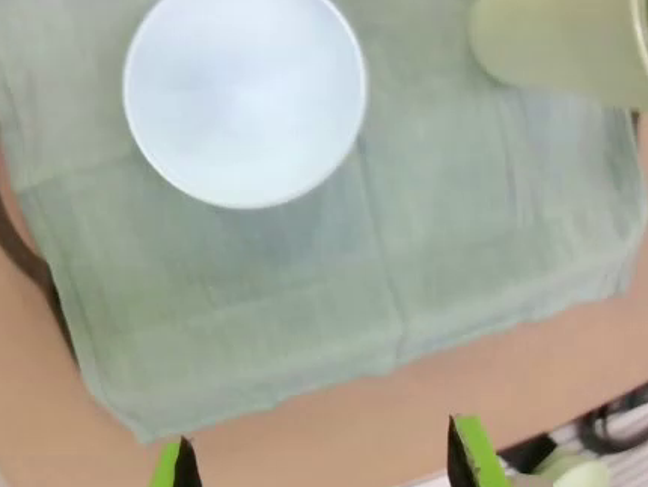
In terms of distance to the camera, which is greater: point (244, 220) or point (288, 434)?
I think point (288, 434).

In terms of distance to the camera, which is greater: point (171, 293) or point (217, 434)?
I think point (217, 434).

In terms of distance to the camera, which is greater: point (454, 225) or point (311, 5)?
I think point (454, 225).

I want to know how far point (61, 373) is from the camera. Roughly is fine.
Approximately 31 cm.

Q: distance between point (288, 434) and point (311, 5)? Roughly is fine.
It comes to 28 cm.

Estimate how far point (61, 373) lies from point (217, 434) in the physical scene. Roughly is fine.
I'd say 12 cm.

